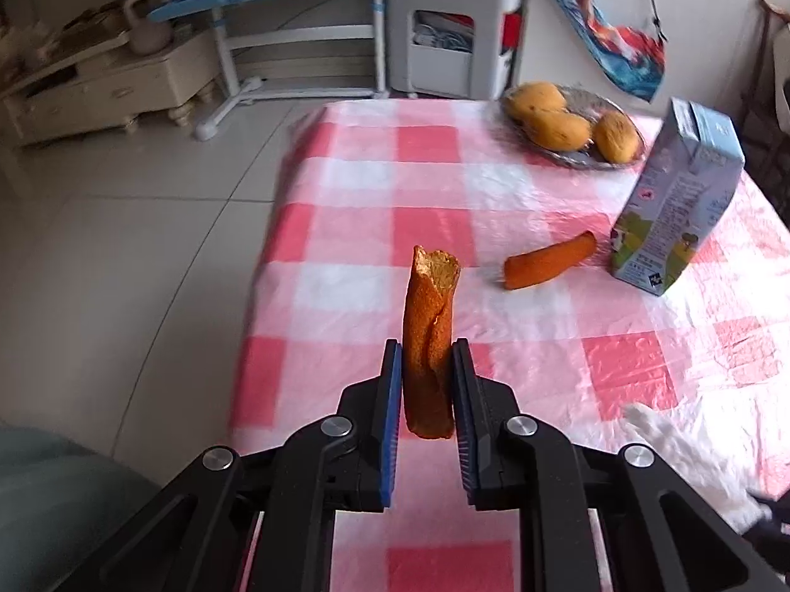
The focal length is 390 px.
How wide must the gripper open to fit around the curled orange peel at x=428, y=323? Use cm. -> 1.5 centimetres
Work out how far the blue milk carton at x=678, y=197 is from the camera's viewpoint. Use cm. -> 18.4 centimetres
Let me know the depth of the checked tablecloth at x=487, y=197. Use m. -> 0.287 metres
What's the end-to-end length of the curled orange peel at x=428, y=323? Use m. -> 0.063 metres
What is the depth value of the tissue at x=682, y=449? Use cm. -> 15.9 centimetres
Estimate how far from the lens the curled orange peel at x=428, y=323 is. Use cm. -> 11.8 centimetres
